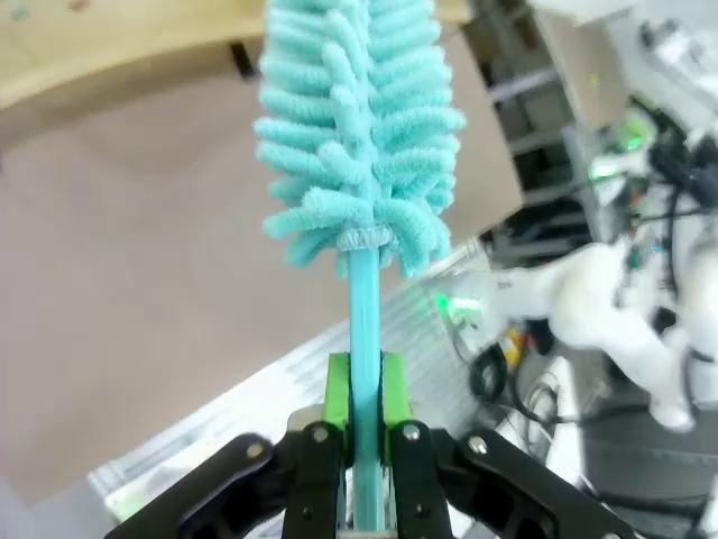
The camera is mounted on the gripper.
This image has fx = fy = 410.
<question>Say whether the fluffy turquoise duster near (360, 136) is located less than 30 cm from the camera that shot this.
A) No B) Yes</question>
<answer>B</answer>
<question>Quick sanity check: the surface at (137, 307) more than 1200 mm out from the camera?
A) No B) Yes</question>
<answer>A</answer>
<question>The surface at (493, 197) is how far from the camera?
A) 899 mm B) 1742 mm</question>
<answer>A</answer>
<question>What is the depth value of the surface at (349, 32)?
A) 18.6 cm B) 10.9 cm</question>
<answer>B</answer>
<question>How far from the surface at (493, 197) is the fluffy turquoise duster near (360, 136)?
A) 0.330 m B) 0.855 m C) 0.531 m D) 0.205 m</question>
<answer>B</answer>
